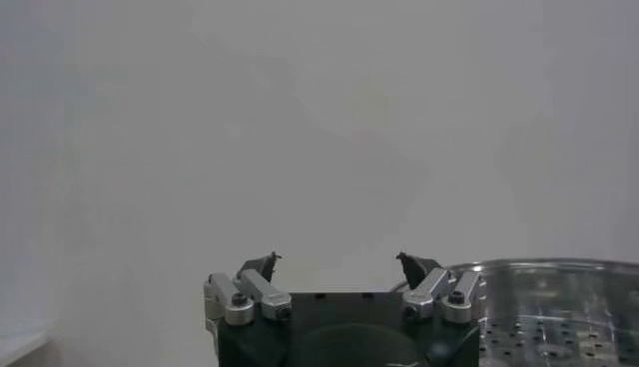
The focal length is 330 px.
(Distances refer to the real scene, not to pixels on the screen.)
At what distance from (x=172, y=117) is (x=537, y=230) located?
724 mm

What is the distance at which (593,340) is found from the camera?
1.142 ft

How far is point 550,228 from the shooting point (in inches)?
24.84

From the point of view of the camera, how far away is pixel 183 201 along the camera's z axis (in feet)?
1.990

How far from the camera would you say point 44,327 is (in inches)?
24.14

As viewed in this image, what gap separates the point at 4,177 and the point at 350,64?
0.667 m

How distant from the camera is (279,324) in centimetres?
15.0

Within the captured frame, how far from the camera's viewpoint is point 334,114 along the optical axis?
60.5cm

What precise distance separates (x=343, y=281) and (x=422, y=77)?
410 millimetres

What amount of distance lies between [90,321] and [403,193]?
0.639 meters

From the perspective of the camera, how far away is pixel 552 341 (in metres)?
0.354

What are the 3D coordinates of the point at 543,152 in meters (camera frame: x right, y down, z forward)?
(0.426, -0.063, 0.623)

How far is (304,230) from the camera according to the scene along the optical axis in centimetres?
61.5

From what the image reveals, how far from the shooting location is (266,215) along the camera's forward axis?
2.007 feet

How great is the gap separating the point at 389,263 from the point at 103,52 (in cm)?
65.5

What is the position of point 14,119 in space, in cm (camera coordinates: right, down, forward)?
(-55.6, -11.9, 59.1)

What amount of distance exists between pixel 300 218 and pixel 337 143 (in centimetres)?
15.7

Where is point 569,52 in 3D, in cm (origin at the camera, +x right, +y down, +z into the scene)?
(47.3, -25.2, 61.8)
